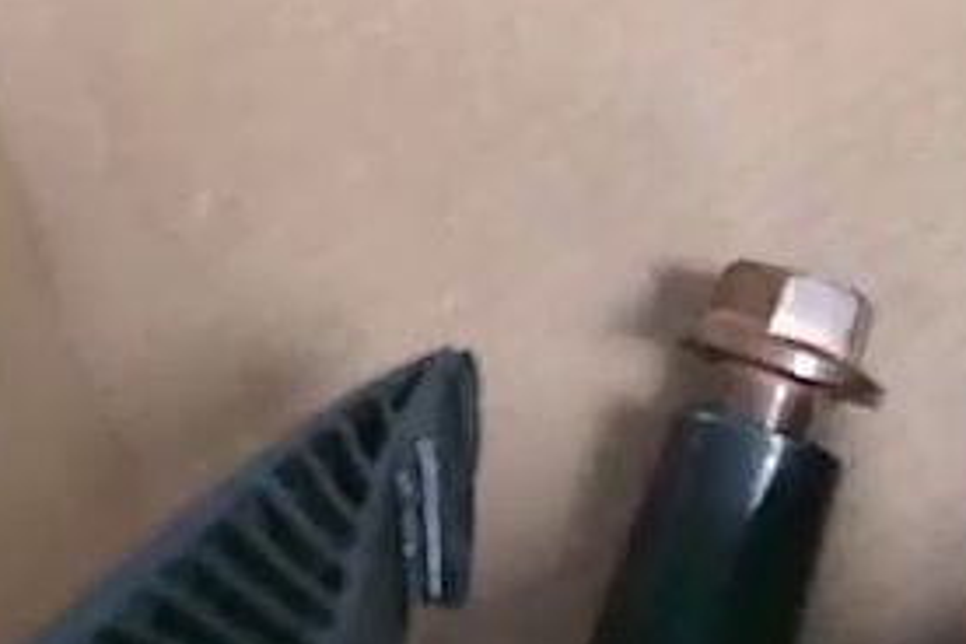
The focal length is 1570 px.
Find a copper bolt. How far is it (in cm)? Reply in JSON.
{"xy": [785, 334], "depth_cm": 14.9}
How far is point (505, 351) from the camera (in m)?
0.173
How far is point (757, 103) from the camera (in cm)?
17.6
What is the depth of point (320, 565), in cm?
10.3
